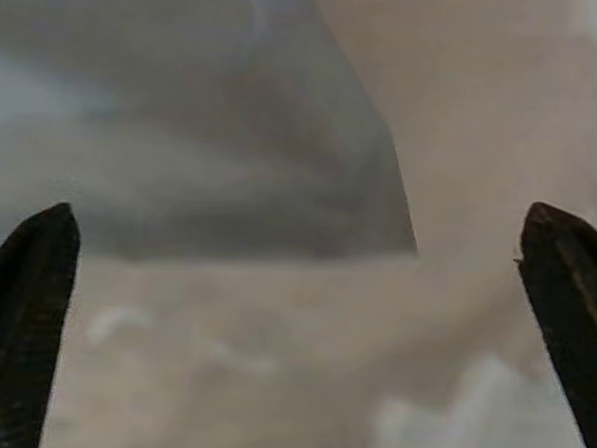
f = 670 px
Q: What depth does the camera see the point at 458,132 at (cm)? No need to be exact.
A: Approx. 17 cm.
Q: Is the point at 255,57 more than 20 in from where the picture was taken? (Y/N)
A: N.
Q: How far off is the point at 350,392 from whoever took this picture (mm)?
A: Approx. 176 mm.
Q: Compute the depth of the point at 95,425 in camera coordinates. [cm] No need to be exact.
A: Approx. 19 cm.
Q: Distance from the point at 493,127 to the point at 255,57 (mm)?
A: Approx. 66 mm.
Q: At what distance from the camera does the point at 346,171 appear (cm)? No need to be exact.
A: Approx. 18 cm.
